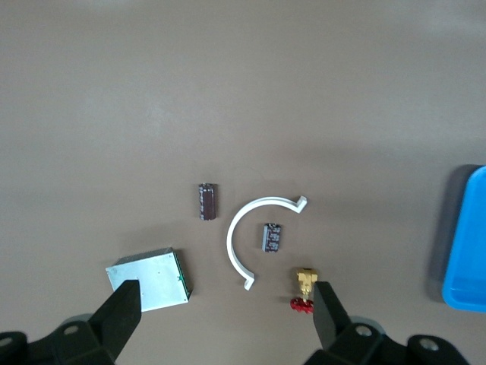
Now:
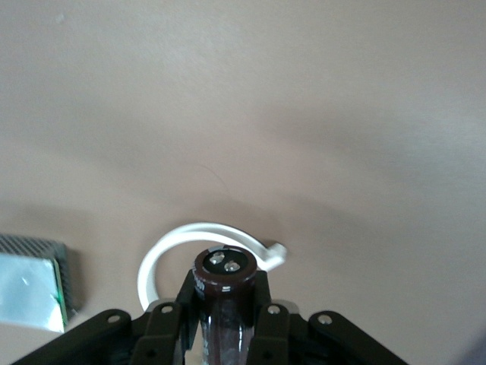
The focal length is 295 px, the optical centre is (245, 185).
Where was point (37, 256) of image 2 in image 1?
[162, 254]
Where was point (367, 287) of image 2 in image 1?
[362, 205]
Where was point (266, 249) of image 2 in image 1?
[296, 202]
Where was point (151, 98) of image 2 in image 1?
[205, 139]
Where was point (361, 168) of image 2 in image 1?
[330, 137]
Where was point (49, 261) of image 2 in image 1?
[171, 253]
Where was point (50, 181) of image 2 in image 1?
[156, 208]
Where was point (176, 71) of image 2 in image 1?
[215, 120]
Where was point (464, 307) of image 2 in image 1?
[421, 197]
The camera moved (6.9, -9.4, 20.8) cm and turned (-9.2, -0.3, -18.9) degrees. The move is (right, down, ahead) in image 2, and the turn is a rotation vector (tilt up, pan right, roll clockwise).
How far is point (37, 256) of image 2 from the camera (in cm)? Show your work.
In image 1: (162, 254)
Lens distortion: small
With the camera's turn undone = (162, 254) rotated by (9.2, 0.3, 18.9) degrees = (155, 177)
Disparity in x = 155 − 37 = 118 px
Pixels from centre = 155 − 245 = -90 px
Depth = (focal length × move right − pixels from centre × move ahead) ÷ disparity = (295 × 6.9 − (-90) × 20.8) ÷ 118 = (2035.5 − (-1872)) ÷ 118 = 3907.5 ÷ 118 = 33.1 cm
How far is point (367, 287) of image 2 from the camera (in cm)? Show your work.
In image 1: (362, 205)
Lens distortion: small
With the camera's turn undone = (362, 205) rotated by (9.2, 0.3, 18.9) degrees = (358, 195)
Disparity in y = 195 − 287 = -92 px
Pixels from centre = 195 − 185 = 10 px
Depth = (focal length × move down − pixels from centre × move ahead) ÷ disparity = (295 × (-9.4) − 10 × 20.8) ÷ (-92) = (-2773 − 208) ÷ (-92) = -2981 ÷ (-92) = 32.4 cm
